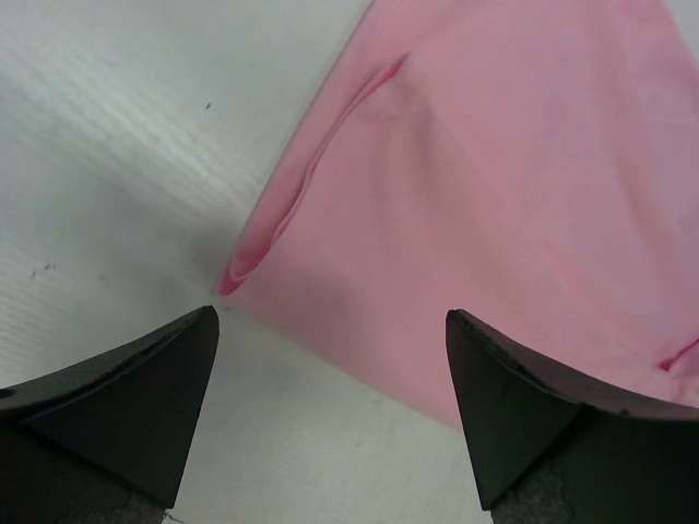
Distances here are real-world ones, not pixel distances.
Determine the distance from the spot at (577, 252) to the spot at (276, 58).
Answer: 0.239 meters
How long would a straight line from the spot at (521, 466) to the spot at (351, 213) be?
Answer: 0.152 meters
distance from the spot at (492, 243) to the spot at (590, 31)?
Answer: 0.152 meters
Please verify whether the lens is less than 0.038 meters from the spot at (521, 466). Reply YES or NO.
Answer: NO
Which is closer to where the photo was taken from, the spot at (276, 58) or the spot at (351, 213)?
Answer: The spot at (276, 58)
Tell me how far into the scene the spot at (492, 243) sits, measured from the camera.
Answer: 0.264 meters
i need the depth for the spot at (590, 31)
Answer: 0.272 meters
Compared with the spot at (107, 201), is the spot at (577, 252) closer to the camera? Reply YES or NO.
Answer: NO
